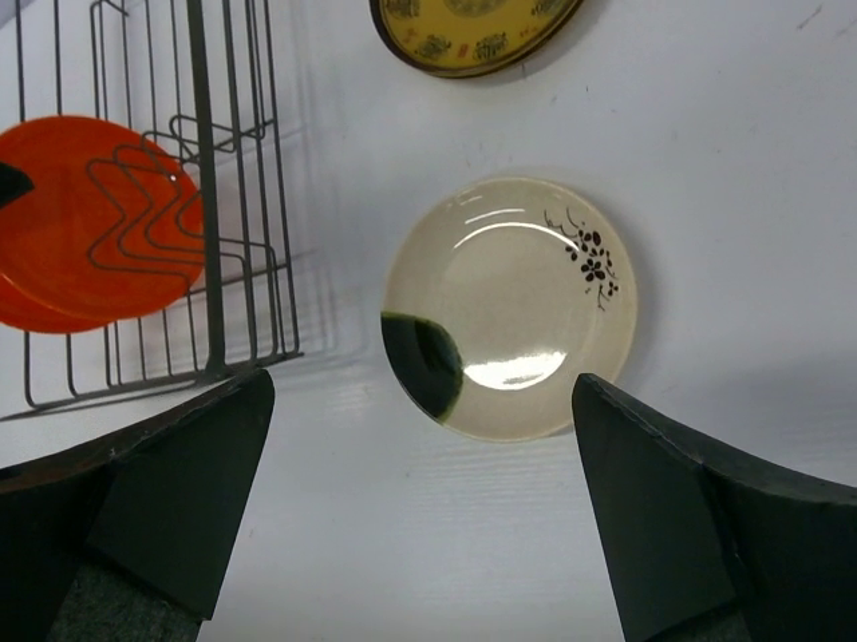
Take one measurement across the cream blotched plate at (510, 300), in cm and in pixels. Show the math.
True size ~ 15.4 cm
Edges: (416, 404), (601, 214)
Size in pixels = sqrt((601 - 416)**2 + (404 - 214)**2) = 265 px
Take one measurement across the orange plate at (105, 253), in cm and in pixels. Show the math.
True size ~ 15.1 cm
Edges: (101, 121), (101, 321)
Size in pixels = 321 - 121 = 200 px
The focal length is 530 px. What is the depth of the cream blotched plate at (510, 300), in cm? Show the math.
Depth = focal length * true size / size in pixels = 530 * 15.4 / 265 = 30.8 cm
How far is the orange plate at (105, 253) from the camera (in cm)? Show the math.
Depth = focal length * true size / size in pixels = 530 * 15.1 / 200 = 40.0 cm
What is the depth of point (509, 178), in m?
0.319
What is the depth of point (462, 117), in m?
0.341
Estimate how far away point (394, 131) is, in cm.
36.3
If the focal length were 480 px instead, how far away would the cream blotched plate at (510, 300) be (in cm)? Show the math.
Depth = focal length * true size / size in pixels = 480 * 15.4 / 265 = 27.9 cm
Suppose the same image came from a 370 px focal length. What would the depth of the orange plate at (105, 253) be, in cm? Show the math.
Depth = focal length * true size / size in pixels = 370 * 15.1 / 200 = 27.9 cm
